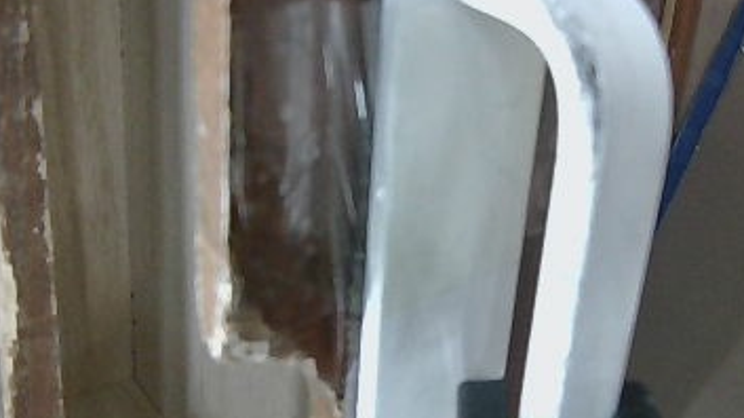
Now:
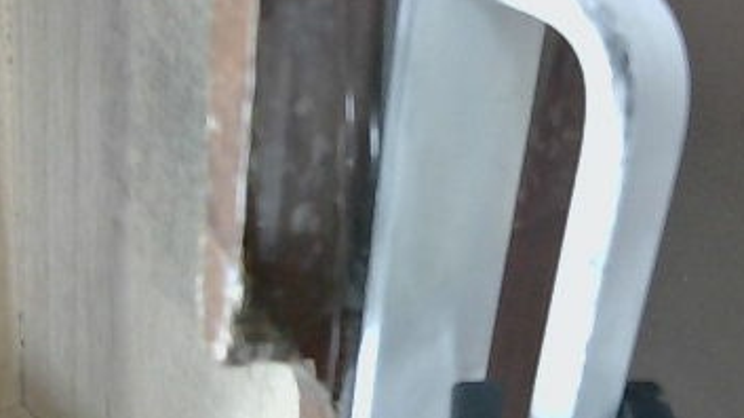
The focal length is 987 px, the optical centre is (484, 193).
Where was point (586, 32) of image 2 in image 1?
moved
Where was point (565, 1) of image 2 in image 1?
moved
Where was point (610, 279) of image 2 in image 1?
moved
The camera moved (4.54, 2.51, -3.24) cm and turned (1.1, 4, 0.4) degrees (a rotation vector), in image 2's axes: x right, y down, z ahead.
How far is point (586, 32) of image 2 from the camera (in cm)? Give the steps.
In image 1: it moved, so can't triangulate
Depth ≈ 11.4 cm
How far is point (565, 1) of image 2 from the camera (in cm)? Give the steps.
In image 1: it moved, so can't triangulate
Depth ≈ 11.5 cm
